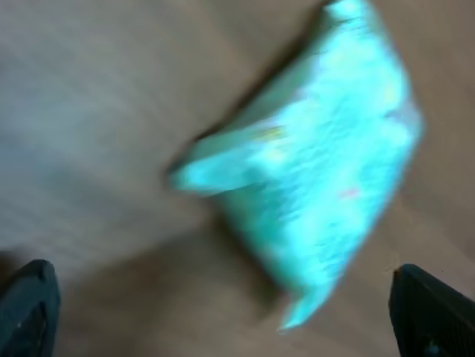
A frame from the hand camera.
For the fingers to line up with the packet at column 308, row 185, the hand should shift three centimetres to the right.
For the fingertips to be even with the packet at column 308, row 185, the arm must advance six centimetres.
